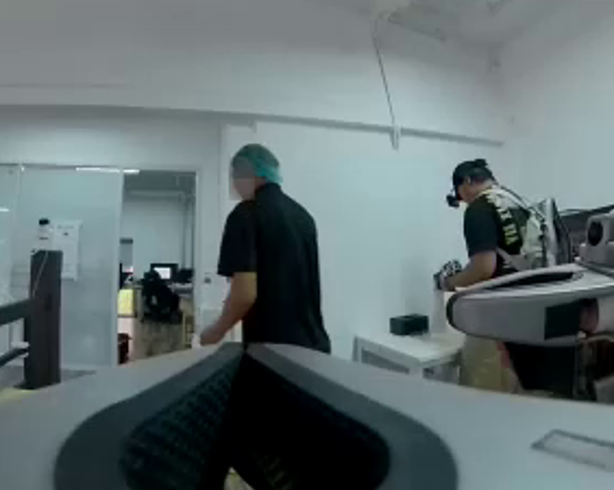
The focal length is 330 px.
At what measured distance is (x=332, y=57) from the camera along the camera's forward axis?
224.2 centimetres

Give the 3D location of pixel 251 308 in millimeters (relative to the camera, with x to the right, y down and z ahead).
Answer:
(-192, 228, 1168)

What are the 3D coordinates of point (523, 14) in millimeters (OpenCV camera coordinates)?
(2169, -2037, 2476)

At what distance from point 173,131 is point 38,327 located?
2.941 m

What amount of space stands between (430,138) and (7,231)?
4.556m

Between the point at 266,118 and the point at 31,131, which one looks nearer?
the point at 266,118

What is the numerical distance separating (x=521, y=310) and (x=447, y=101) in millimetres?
2946

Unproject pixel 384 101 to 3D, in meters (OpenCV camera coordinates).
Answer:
(0.616, -1.064, 2.364)

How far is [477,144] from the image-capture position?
109.54 inches

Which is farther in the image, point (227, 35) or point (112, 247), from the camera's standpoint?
point (112, 247)

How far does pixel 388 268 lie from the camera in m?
2.317

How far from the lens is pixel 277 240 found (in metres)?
1.169

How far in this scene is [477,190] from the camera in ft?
5.197

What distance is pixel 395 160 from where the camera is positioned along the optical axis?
241.0cm

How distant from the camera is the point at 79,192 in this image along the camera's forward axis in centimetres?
325.5

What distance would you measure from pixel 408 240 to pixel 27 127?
4359 mm

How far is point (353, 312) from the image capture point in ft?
7.203

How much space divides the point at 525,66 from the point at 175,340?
5614 millimetres

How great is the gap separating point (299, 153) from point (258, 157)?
0.828m

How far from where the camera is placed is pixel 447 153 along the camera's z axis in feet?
8.614

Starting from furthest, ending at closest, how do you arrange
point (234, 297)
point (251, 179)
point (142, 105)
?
point (142, 105) > point (251, 179) > point (234, 297)

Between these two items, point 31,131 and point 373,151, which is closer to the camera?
point 373,151

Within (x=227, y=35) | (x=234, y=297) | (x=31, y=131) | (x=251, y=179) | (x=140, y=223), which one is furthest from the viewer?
(x=140, y=223)
